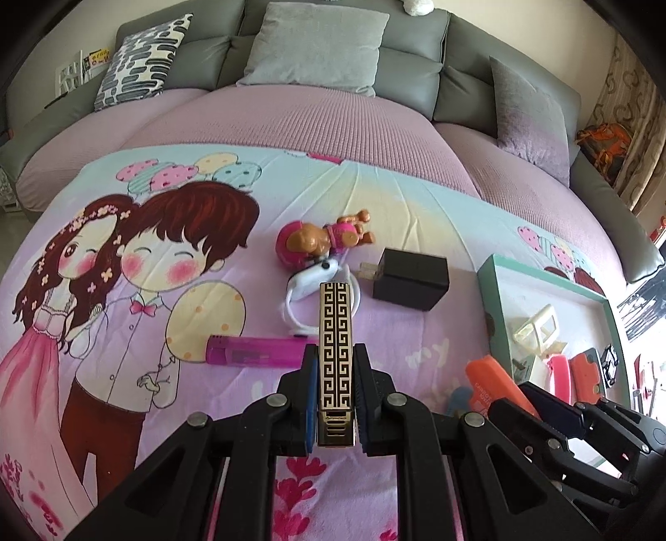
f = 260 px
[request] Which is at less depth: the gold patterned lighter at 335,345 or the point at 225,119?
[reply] the gold patterned lighter at 335,345
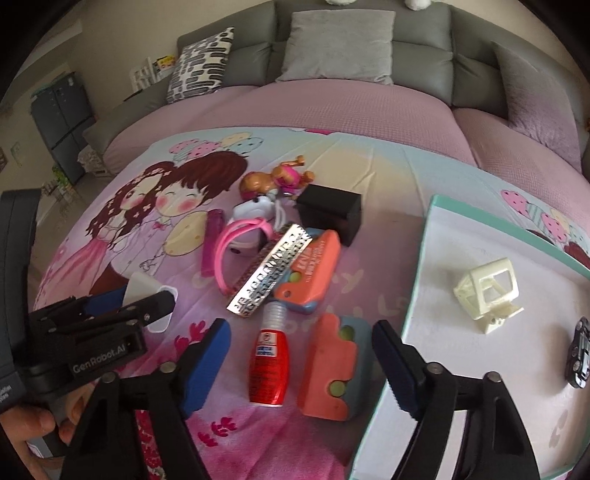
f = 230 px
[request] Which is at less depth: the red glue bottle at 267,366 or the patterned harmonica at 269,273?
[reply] the red glue bottle
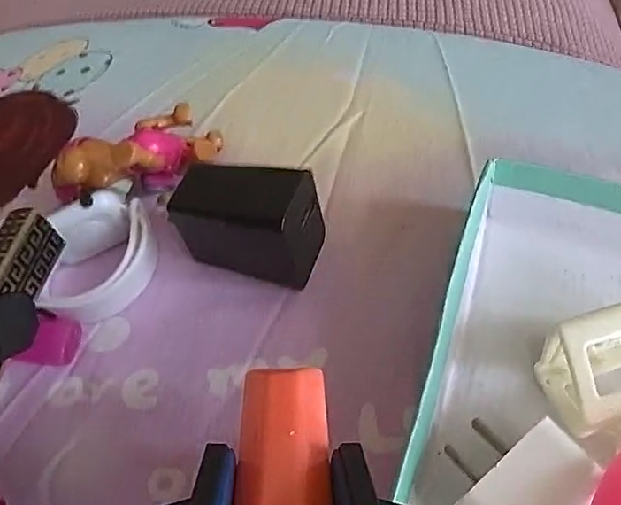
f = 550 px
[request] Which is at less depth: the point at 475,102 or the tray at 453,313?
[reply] the tray at 453,313
